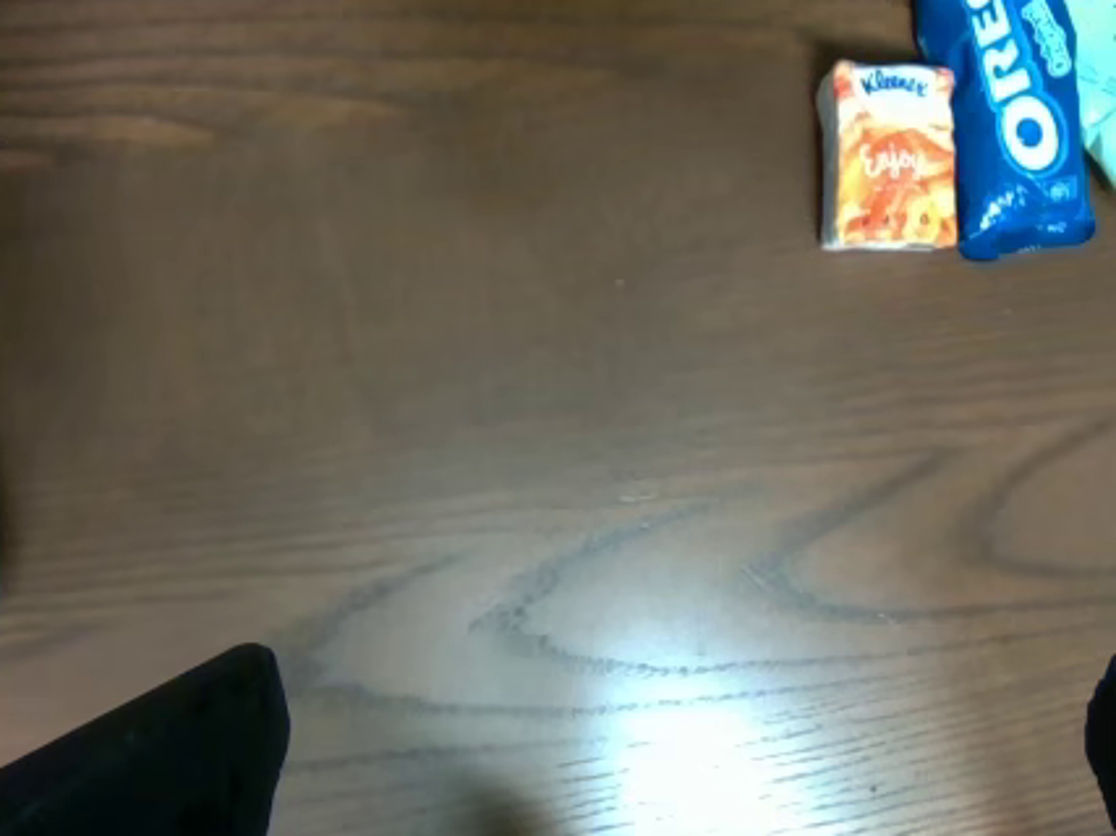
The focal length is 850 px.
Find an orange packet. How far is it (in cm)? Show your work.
Position in the image: (882, 103)
Endpoints: (887, 66), (887, 249)
Size in the image = 249 − 66 = 183 px
Physical size ≈ 7.1 cm
Distance = focal length × physical size / size in the image = 850 × 7.1 / 183 = 33.0 cm
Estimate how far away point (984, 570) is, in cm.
38.3
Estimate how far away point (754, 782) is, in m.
0.373
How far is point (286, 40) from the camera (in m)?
0.334
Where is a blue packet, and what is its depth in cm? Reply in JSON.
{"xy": [994, 24], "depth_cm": 34.0}
